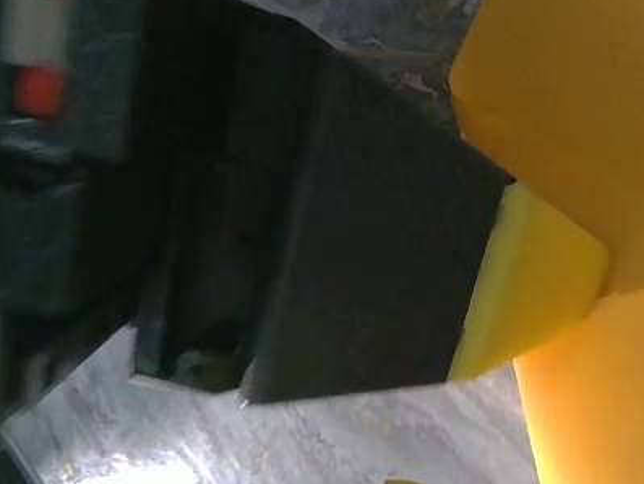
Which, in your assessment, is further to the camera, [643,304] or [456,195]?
[643,304]

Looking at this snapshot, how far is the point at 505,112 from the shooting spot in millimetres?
139

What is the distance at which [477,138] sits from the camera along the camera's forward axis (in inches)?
5.67

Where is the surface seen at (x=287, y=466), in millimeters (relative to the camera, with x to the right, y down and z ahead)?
(-11, 72, 199)

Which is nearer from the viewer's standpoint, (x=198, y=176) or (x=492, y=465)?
(x=198, y=176)

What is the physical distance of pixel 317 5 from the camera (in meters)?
0.18

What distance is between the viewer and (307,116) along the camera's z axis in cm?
9.6

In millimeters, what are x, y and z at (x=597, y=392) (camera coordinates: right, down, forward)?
(57, 31, 125)

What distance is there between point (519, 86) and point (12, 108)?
0.325 ft

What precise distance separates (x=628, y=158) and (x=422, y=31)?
0.06 meters

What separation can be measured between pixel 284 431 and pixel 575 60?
0.14 meters

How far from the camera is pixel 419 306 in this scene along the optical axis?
0.326 feet

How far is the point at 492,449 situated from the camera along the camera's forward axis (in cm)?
14.5

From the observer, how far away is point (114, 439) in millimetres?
284

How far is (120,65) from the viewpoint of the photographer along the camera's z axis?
0.243 ft

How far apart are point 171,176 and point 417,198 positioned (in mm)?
38

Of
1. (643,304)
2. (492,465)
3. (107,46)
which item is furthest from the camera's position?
(492,465)

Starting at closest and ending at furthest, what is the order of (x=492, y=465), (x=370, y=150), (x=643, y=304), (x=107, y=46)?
(x=107, y=46)
(x=370, y=150)
(x=643, y=304)
(x=492, y=465)

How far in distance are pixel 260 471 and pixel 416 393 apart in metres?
0.08

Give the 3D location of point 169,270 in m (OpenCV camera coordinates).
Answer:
(-0.025, 0.005, 0.106)

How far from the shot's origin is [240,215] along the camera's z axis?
104mm
